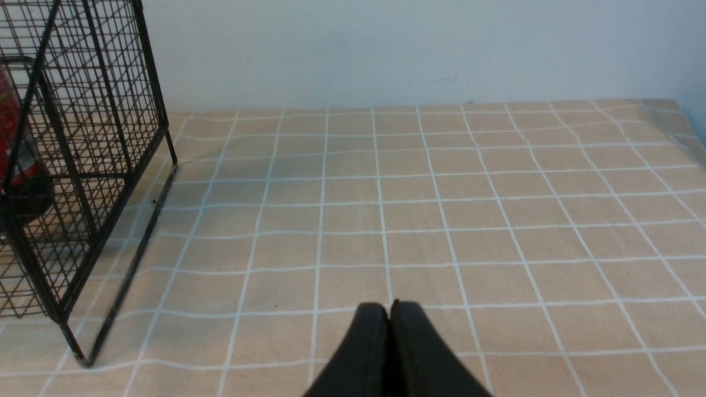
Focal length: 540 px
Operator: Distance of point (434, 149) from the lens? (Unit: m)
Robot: 0.515
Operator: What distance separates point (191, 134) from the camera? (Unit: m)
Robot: 0.554
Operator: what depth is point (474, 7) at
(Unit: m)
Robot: 0.541
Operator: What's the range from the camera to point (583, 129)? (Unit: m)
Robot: 0.539
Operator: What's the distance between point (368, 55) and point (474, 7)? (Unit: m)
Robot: 0.118
